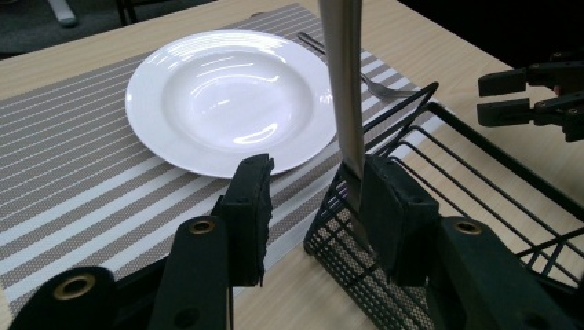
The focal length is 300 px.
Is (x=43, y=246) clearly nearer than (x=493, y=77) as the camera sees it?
Yes

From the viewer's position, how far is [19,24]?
4.345 feet

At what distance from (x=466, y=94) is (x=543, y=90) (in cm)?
12.5

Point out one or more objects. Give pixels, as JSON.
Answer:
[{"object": "long flat grey metal utensil", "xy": [345, 83]}]

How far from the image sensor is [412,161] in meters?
0.319

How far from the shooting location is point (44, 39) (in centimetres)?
129.0

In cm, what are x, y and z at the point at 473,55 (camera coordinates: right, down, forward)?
(27.8, -16.9, 45.6)

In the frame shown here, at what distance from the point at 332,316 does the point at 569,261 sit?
229 millimetres

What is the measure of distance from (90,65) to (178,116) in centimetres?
14.8

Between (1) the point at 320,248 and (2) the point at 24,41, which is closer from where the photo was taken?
(1) the point at 320,248

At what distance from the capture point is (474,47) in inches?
18.50

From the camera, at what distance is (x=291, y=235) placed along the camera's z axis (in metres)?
0.255

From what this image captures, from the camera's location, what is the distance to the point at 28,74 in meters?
0.326

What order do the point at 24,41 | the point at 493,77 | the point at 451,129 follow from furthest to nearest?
the point at 24,41
the point at 451,129
the point at 493,77

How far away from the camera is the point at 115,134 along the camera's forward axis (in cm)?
29.3

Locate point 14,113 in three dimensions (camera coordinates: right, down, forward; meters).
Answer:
(-0.274, -0.051, 0.293)

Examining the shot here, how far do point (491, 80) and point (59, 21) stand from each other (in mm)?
1704

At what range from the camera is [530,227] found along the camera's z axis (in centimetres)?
28.7
